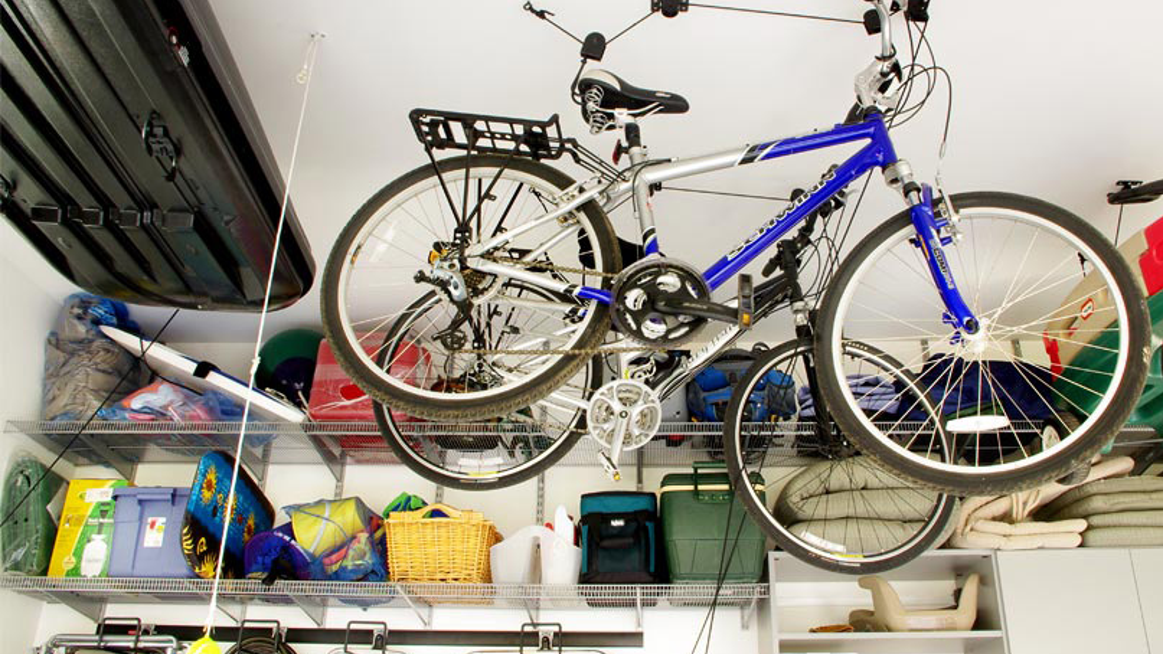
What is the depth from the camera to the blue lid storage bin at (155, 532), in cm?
298.4
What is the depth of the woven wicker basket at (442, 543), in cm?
293.9
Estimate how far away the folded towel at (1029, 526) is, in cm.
293.0
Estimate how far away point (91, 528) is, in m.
3.03
